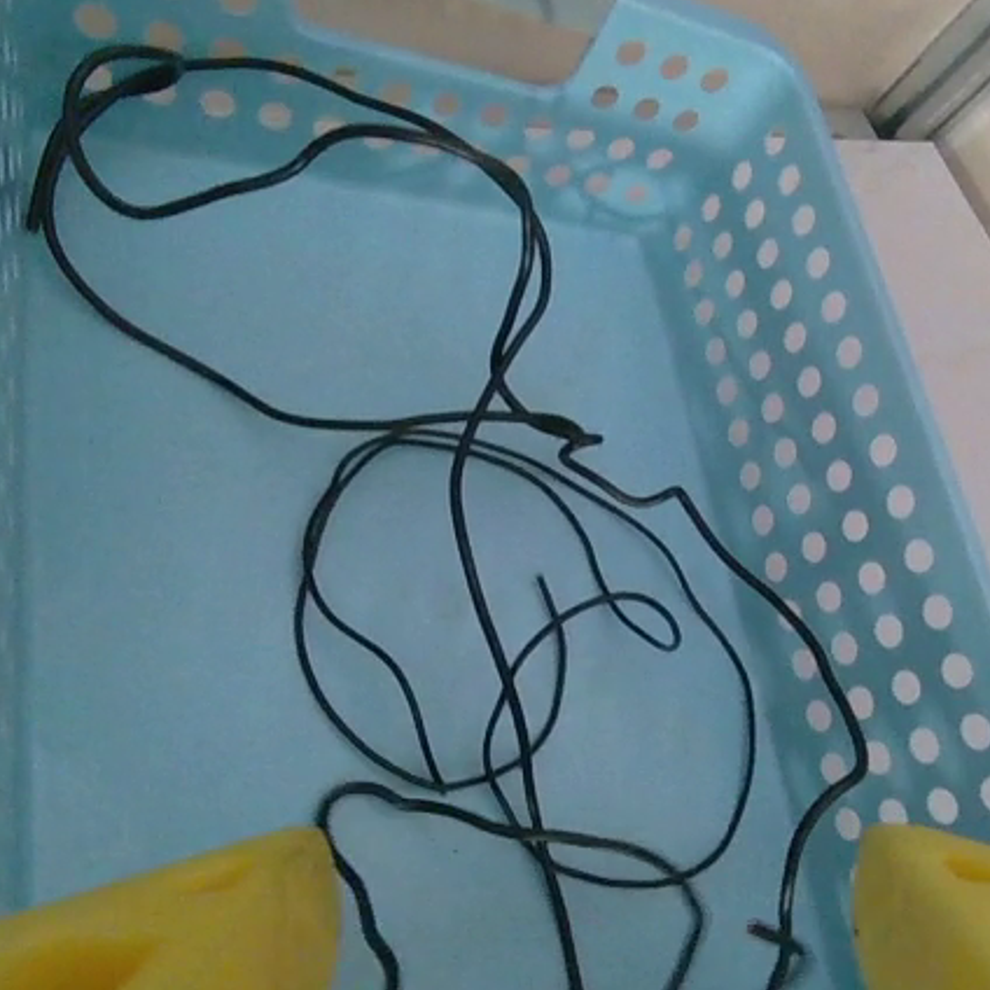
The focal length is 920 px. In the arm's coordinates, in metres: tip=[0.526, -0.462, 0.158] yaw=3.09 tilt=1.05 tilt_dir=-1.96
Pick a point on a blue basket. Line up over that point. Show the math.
Blue basket: at (115, 720)
Where the gripper would land: (297, 960)
Gap right in the picture: about -0.045 m
Gap up in the picture: about 0.043 m
Picture right, in the arm's axes = (cos(yaw), sin(yaw)) = (cos(3.09), sin(3.09)) = (-0.999, 0.052)
Picture up, in the arm's axes = (-sin(yaw), cos(yaw)) = (-0.052, -0.999)
Move = gap right * picture right + gap up * picture up = -0.045 * (-0.999, 0.052) + 0.043 * (-0.052, -0.999) = (0.043, -0.045) m
Target = tip + move = (0.526, -0.462) + (0.043, -0.045) = (0.569, -0.507) m
Distance to move = sqrt(0.043^2 + (-0.045)^2) = 0.062 m
Already lined up (within 0.02 m)? 0.062 >= 0.02, so no
